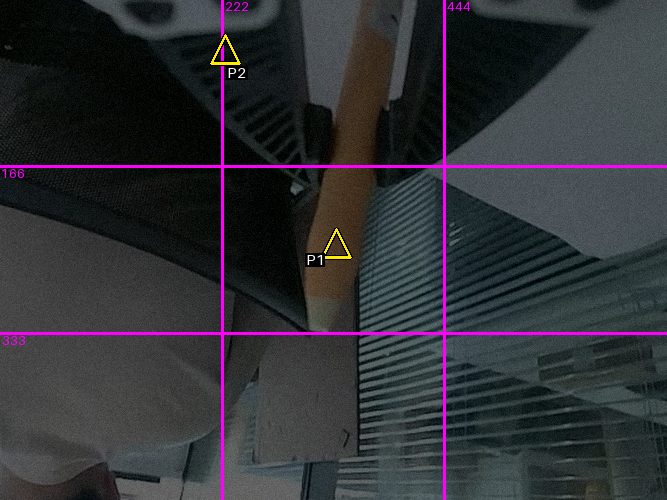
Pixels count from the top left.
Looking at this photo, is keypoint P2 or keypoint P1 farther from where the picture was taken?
keypoint P1
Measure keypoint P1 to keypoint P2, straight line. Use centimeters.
5.2 cm
